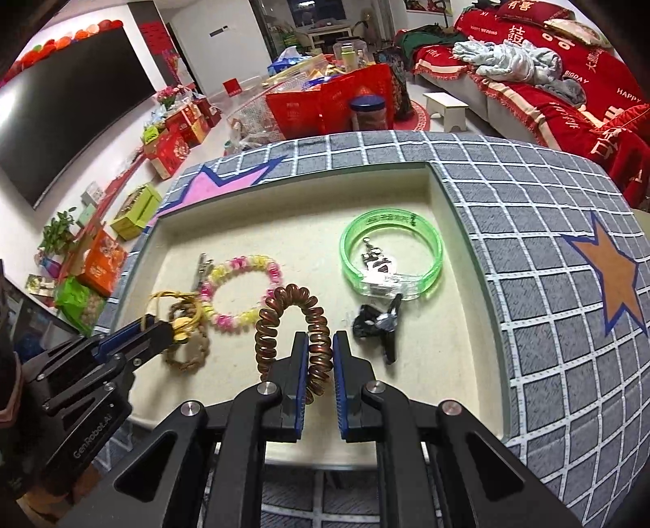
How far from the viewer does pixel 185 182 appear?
34.2 centimetres

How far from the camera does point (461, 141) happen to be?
0.247 metres

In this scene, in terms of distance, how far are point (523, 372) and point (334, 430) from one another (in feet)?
0.422

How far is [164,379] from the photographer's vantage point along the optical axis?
16.8 cm

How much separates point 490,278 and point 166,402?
271mm

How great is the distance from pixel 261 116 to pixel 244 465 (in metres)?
0.771

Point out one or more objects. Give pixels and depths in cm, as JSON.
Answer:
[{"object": "cream tray", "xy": [463, 228], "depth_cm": 14.3}]

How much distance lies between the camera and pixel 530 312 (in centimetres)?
13.1

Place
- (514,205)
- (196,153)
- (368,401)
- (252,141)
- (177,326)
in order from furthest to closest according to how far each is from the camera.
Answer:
(196,153), (252,141), (514,205), (177,326), (368,401)

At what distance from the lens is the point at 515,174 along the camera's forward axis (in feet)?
0.669

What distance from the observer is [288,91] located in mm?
516

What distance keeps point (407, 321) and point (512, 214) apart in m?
0.155

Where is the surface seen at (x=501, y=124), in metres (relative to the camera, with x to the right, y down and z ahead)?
(0.949, -0.798, 0.845)

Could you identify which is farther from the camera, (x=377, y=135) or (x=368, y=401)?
(x=377, y=135)

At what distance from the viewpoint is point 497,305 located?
0.143 metres

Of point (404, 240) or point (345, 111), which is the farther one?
point (345, 111)

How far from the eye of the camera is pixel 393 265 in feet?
0.552

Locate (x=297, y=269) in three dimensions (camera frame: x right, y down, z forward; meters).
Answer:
(-0.016, -0.006, 0.193)
